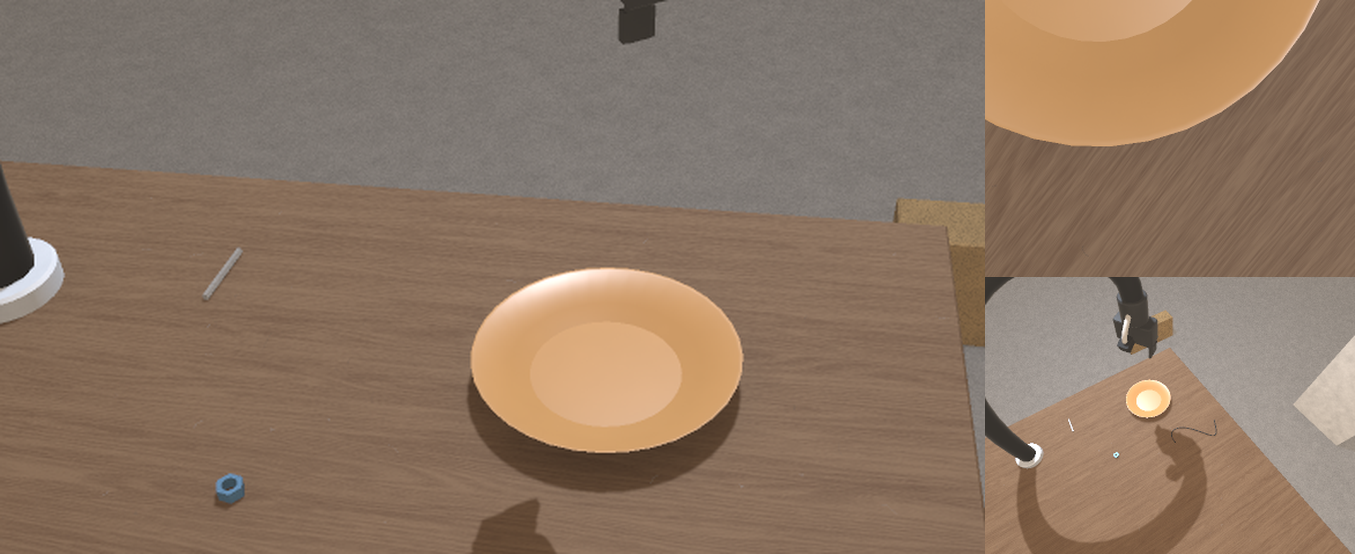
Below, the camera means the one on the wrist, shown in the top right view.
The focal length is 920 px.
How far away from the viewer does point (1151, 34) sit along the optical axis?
380 millimetres

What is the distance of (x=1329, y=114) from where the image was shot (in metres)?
0.409

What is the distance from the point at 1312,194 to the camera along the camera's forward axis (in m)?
0.424

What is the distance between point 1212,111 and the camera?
1.240ft

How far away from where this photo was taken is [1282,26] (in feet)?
1.210
